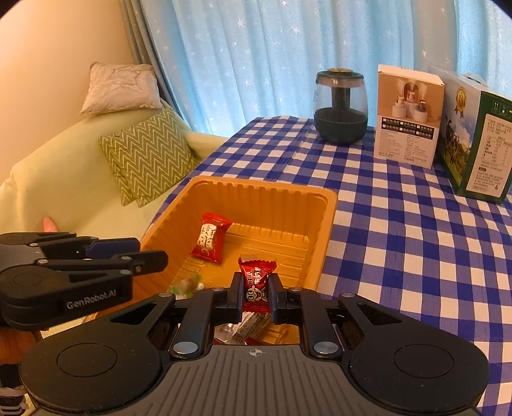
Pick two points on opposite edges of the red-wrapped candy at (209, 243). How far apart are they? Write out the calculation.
True size ≈ 6.2 cm
Edges: (205, 259), (218, 215)
Apparent size = √((218 - 205)² + (259 - 215)²) = 46 px
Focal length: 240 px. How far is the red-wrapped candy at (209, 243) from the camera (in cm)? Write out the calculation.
Distance from the camera = focal length · true size / apparent size = 240 · 6.2 / 46 = 32.3 cm
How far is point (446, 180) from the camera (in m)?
0.358
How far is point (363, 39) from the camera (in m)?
0.506
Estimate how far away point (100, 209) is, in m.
1.071
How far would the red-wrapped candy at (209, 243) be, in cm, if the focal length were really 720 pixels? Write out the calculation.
Distance from the camera = focal length · true size / apparent size = 720 · 6.2 / 46 = 97.0 cm
